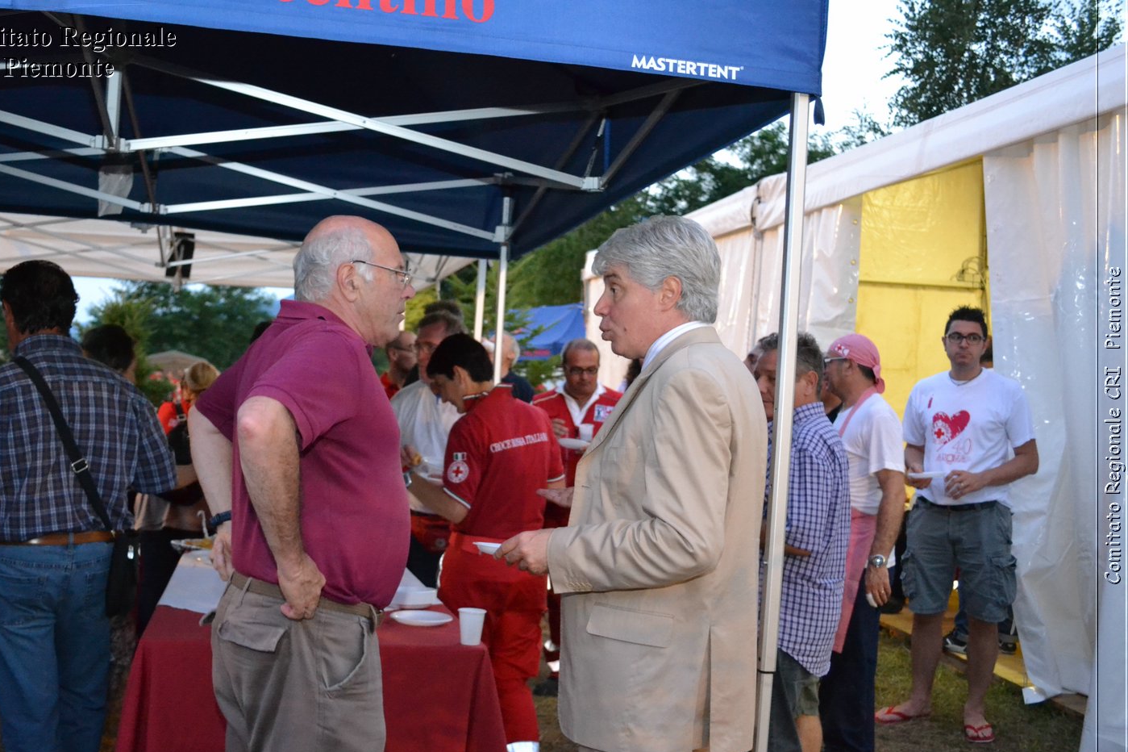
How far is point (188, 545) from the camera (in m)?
3.787
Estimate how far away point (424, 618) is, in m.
2.936
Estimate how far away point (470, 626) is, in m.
2.750
